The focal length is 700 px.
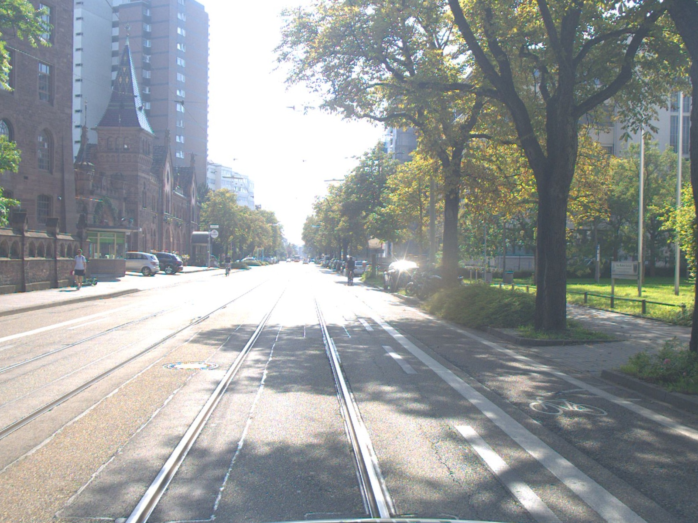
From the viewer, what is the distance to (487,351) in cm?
1263

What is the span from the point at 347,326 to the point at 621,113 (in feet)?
25.7

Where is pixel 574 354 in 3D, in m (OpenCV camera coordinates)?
(4.09, 1.62, 12.76)

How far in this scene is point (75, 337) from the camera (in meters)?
13.7

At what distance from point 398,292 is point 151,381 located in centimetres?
2551

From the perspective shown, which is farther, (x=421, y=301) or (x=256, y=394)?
(x=421, y=301)

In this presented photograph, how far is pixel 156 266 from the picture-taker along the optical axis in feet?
172

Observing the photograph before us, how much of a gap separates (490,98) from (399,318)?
6305 millimetres

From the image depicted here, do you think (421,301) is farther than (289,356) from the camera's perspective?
Yes

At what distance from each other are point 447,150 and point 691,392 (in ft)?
63.8

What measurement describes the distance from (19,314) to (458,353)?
13435mm

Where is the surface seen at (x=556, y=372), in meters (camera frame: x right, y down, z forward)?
(3.07, 1.56, 10.39)

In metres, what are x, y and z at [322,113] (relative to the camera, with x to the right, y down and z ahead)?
(-0.92, -4.81, 24.02)

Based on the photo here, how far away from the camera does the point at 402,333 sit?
1540 centimetres

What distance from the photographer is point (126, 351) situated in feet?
38.4

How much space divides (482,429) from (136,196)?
59.6 metres

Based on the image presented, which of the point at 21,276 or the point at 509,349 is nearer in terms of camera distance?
the point at 509,349

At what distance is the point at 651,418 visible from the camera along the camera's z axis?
7.30 m

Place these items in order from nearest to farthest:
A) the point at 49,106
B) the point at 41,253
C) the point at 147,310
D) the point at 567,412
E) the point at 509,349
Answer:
the point at 567,412, the point at 509,349, the point at 147,310, the point at 41,253, the point at 49,106

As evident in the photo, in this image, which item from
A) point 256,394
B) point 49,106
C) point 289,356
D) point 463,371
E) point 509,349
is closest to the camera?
point 256,394

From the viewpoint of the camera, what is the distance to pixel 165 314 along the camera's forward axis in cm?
1939

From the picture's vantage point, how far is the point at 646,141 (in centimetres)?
1610

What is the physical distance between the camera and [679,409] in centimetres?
819
